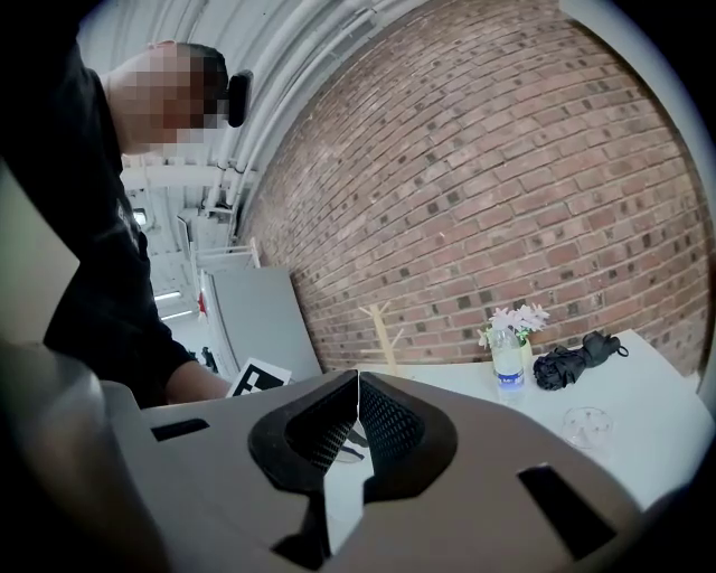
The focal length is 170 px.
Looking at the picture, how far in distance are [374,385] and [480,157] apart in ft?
2.287

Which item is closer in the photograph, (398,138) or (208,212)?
(398,138)

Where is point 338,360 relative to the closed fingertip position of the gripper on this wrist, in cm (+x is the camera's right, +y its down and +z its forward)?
(-13.1, 42.9, 97.2)

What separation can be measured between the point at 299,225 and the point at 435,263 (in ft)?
3.006

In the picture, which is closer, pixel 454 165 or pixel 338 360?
pixel 454 165

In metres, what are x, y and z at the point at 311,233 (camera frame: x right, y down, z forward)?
(-0.297, -0.350, 1.010)

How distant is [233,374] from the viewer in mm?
725

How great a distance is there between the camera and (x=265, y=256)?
1557 mm

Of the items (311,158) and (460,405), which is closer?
(460,405)

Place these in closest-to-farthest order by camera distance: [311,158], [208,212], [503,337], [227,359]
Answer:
[503,337], [227,359], [311,158], [208,212]

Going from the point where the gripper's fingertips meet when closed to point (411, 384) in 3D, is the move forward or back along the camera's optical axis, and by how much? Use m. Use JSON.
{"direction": "back", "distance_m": 0.019}

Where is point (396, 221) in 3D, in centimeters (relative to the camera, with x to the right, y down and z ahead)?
(15.2, -27.5, 64.6)

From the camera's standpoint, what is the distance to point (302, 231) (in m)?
1.069

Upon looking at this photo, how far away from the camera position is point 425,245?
1.943 feet

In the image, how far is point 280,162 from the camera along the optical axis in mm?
1135

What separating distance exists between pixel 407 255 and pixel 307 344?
2.893ft

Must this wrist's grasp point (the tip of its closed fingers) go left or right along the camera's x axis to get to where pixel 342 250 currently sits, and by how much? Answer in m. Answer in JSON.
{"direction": "left", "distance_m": 0.077}

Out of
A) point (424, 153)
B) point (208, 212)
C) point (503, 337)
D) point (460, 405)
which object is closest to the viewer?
point (460, 405)

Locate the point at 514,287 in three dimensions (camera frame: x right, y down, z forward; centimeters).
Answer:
(49.1, -0.7, 42.5)

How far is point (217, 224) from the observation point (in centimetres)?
175.5

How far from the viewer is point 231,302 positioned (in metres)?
0.819

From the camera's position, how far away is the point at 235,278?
869 mm

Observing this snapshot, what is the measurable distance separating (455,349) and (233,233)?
108.65 inches

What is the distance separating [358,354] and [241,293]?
0.774 meters

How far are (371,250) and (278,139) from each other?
4.535 ft

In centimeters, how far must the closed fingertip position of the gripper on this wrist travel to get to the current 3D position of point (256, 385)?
14.2

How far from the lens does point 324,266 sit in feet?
3.229
